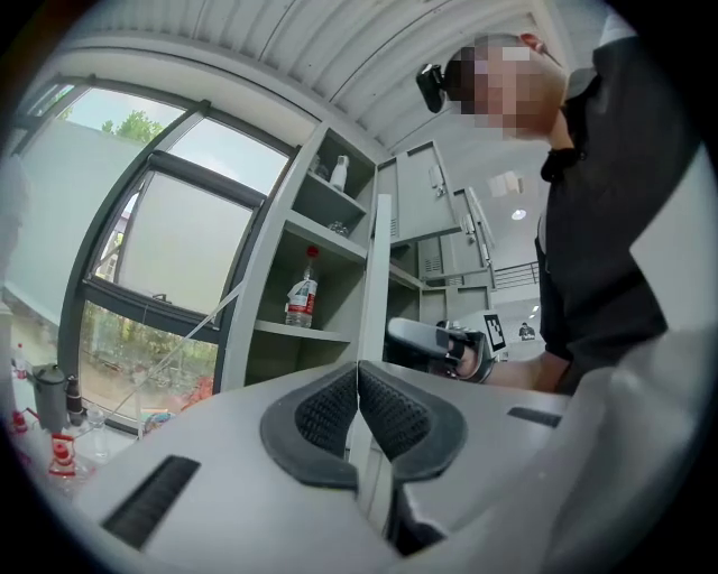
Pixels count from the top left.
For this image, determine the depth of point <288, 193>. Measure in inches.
13.6 in, roughly.
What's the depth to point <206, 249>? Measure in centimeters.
Roughly 80.1 cm.
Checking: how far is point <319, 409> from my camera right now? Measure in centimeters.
It's roughly 7.0 cm from the lens.
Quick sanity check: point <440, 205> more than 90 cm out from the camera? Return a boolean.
false
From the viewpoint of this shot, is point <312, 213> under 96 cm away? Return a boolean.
true
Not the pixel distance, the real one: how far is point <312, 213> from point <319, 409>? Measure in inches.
Estimated: 25.6 in.
